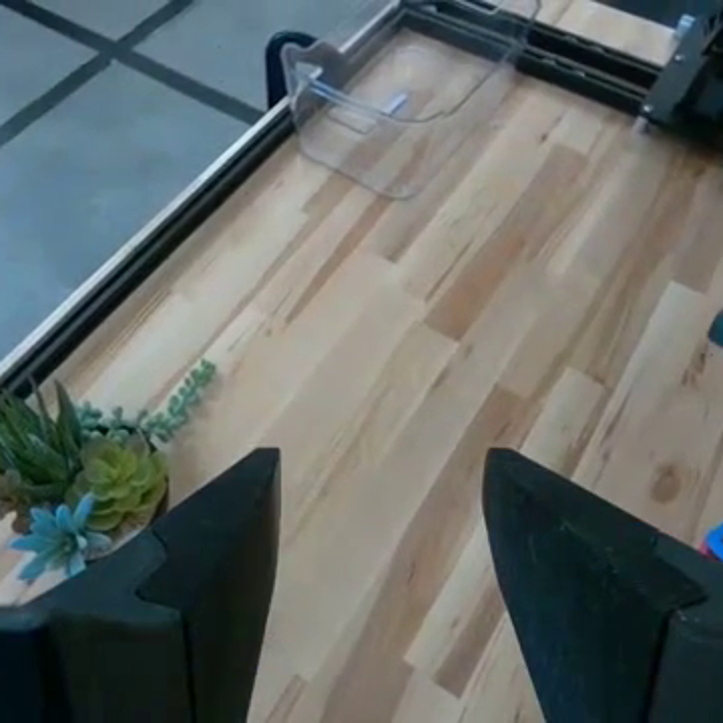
What is the Euclidean distance from the gripper fingertips to the small potted plant, in inches? Tell me briefly.
Answer: About 14.4 inches.
